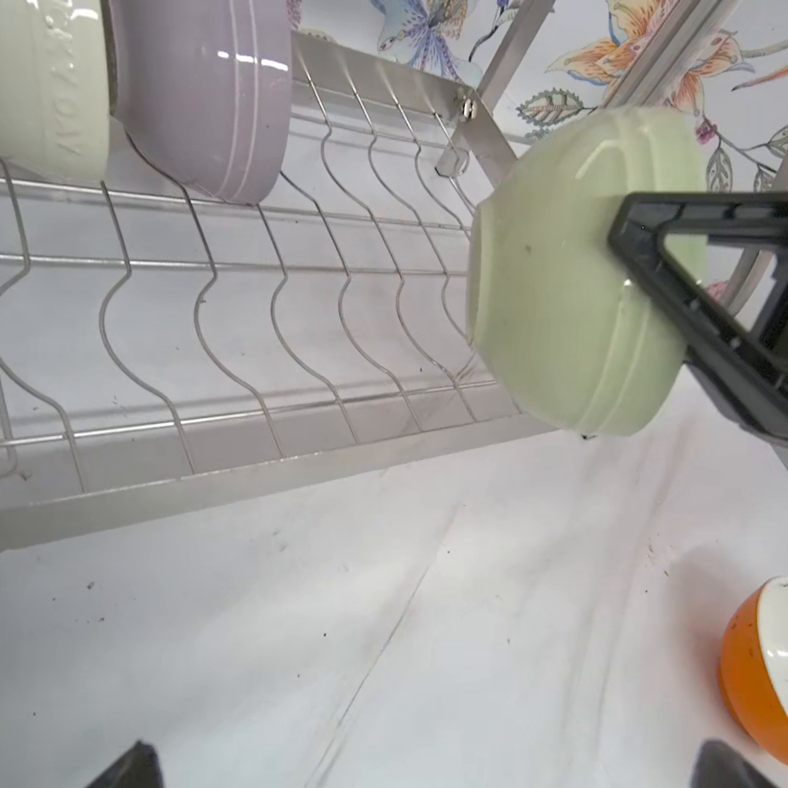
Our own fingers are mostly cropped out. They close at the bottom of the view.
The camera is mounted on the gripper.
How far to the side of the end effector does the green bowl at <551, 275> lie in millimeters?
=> 42 millimeters to the right
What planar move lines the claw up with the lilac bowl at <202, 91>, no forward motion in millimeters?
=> 95 millimeters to the left, 119 millimeters up
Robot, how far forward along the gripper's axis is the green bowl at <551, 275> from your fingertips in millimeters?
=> 125 millimeters
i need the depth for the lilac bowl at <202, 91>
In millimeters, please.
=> 232 millimeters
